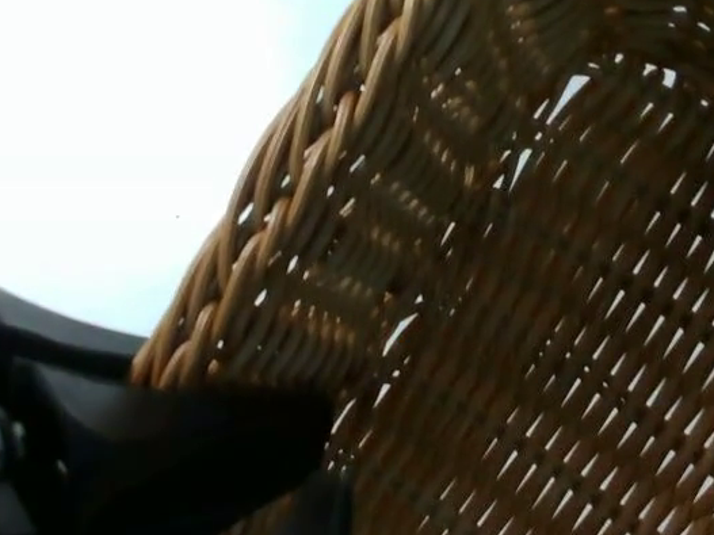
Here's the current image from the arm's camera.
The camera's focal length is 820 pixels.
Measured from the camera, the closer of the black angular shell at (x=157, y=463) and the point at (x=168, y=266) is the black angular shell at (x=157, y=463).
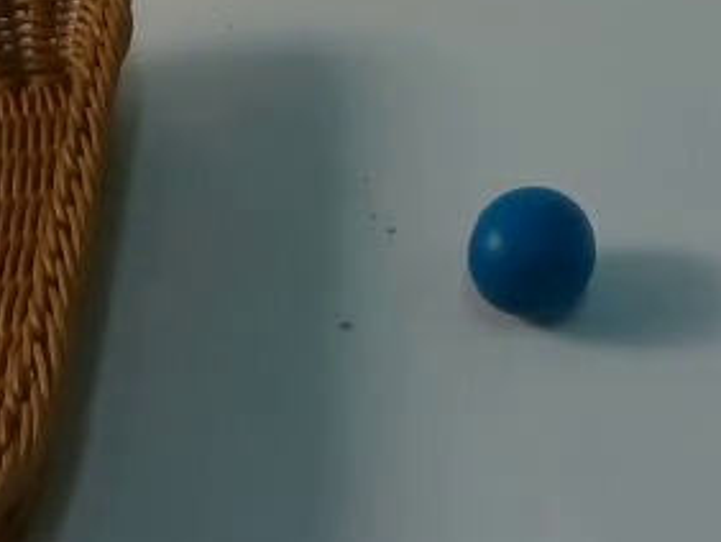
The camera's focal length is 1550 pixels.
Measured from the camera, the closer of the point at (x=602, y=1) and the point at (x=154, y=494) is the point at (x=154, y=494).
